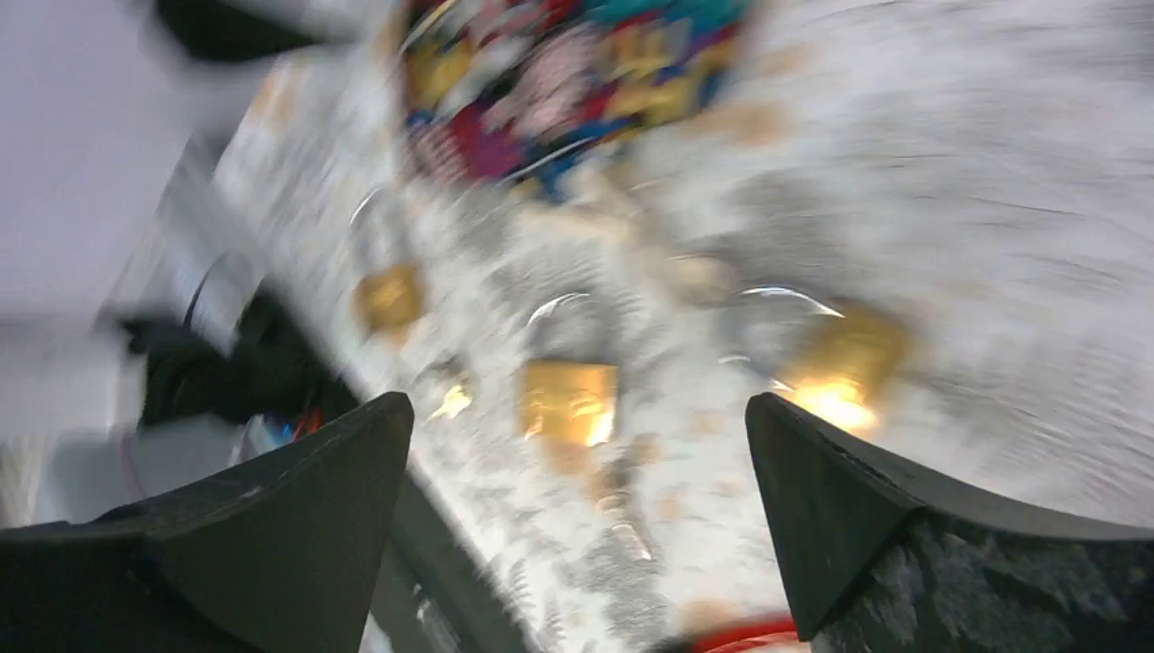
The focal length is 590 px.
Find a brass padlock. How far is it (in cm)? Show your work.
Location: (570, 387)
Endpoints: (526, 364), (617, 372)
Size in pixels = √((617 - 526)² + (372 - 364)²) = 91 px
True size ≈ 6.4 cm
Distance = focal length · true size / size in pixels = 590 · 6.4 / 91 = 41.5 cm
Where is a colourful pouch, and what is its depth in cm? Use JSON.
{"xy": [542, 78], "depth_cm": 37.1}
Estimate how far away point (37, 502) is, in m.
0.727
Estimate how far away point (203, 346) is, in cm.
41.1
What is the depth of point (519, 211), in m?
0.430
